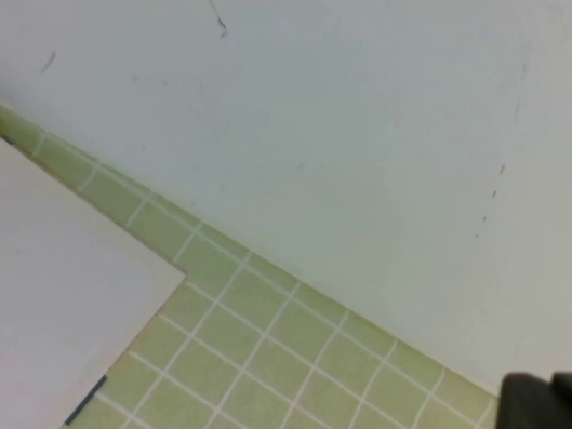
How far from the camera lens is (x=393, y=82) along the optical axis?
14.32 inches

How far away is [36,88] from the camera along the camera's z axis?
1.642ft

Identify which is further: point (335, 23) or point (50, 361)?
point (50, 361)

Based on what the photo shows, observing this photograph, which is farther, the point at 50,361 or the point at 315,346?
the point at 315,346

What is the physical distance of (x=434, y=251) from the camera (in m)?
0.473

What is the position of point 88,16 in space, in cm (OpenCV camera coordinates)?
(-12.2, -12.2, 41.4)

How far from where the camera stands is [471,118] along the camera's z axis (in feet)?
1.199

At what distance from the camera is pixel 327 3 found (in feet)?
1.103

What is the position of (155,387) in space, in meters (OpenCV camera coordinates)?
(-0.094, 0.125, 0.469)

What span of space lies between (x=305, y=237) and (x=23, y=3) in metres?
0.253

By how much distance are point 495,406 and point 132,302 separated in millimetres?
323

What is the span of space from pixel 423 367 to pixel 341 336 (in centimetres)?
7.8

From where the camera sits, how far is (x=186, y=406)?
470 millimetres

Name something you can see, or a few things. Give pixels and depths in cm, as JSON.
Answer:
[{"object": "book", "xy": [28, 297], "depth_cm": 46.8}]

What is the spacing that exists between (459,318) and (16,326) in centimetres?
33.0

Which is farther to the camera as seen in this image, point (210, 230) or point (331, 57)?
point (210, 230)

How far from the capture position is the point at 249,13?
1.177 feet

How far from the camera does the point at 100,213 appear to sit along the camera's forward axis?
530mm
